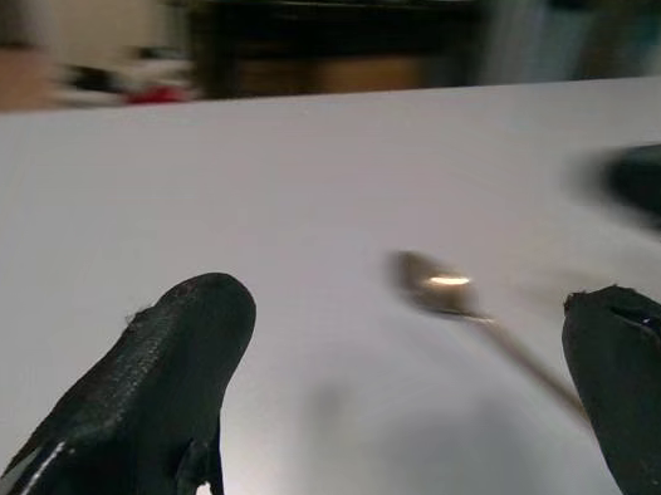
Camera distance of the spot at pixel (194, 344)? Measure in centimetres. about 7.6 centimeters
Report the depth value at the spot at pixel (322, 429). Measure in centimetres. about 21.9 centimeters
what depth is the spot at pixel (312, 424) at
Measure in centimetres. about 22.2 centimeters
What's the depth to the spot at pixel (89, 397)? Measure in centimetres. about 6.3 centimeters
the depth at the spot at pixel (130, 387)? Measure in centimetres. about 6.5 centimeters
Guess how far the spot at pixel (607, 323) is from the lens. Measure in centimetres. about 8.2 centimeters
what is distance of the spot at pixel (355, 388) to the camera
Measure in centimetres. about 24.1 centimeters
